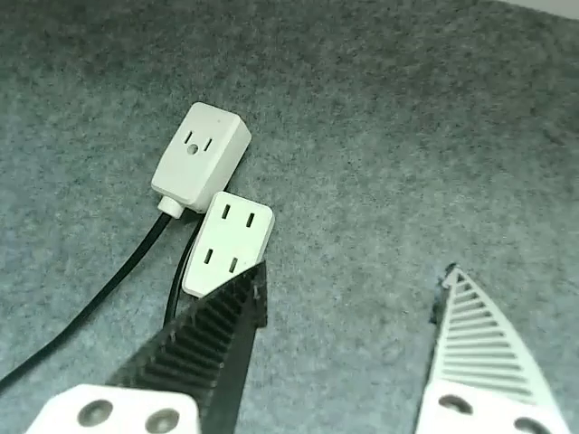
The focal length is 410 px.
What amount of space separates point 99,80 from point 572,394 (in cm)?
28.3

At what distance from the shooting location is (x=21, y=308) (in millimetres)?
197

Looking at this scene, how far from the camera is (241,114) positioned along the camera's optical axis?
0.220m

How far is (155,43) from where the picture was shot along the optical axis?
9.13 inches

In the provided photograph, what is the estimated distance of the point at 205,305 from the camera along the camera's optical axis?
10.7cm

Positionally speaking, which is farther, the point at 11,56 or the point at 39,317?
the point at 11,56

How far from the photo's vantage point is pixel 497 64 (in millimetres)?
224

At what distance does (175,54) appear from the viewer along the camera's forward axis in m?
0.230

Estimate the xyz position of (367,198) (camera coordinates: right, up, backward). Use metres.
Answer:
(0.039, 0.009, -0.207)

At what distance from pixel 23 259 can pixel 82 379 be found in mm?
67

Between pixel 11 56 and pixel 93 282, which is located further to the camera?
pixel 11 56

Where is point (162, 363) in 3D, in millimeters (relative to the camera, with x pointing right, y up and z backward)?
(-27, -31, -86)

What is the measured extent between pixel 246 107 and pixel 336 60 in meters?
0.057

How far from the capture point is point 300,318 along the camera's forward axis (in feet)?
0.634

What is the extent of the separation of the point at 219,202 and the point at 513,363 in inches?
5.41

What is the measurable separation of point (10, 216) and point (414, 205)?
0.205 m

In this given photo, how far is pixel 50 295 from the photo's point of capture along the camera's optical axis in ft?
0.650

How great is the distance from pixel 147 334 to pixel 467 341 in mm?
151

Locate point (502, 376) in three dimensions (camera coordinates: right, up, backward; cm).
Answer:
(4.2, -3.1, -8.1)

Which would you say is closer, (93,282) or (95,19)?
(93,282)

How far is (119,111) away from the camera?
0.222 m
